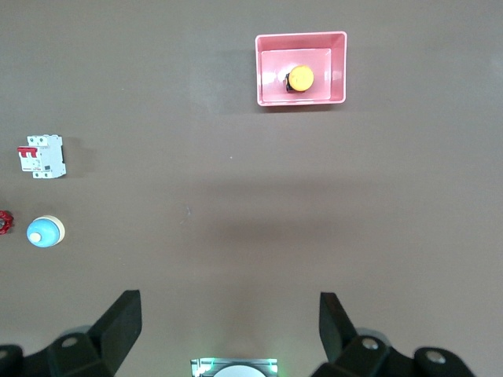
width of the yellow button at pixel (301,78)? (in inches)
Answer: The yellow button at pixel (301,78): about 1.6 inches.
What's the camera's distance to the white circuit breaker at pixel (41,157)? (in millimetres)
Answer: Maybe 536 millimetres.
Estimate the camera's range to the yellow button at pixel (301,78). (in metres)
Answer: Roughly 0.477 metres.
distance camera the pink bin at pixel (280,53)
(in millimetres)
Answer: The depth is 543 millimetres.
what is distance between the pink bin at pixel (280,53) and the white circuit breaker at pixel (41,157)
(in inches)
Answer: Roughly 18.3 inches in a straight line.
